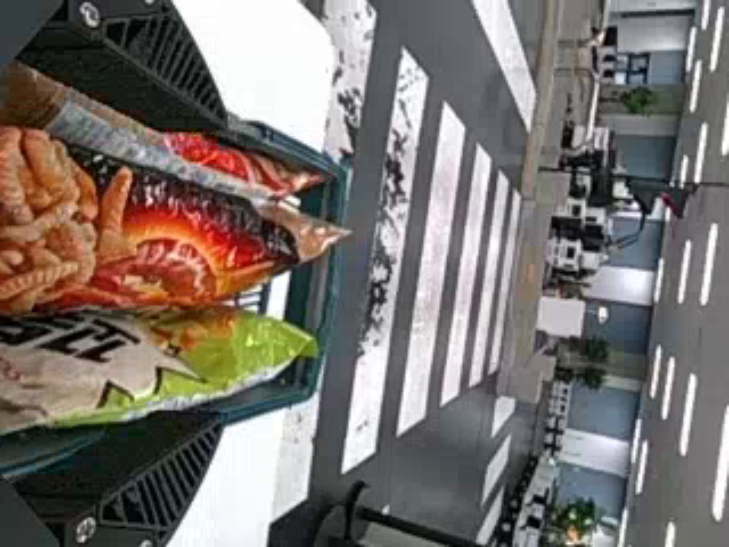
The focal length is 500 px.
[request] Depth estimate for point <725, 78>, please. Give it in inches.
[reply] 314.3in
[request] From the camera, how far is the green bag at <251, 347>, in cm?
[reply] 35.1cm
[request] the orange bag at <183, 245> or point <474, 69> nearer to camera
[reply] the orange bag at <183, 245>
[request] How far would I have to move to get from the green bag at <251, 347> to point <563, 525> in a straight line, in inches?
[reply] 467.6in
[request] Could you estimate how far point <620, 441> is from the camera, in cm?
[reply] 1402.8cm
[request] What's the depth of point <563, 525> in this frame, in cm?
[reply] 1007.9cm
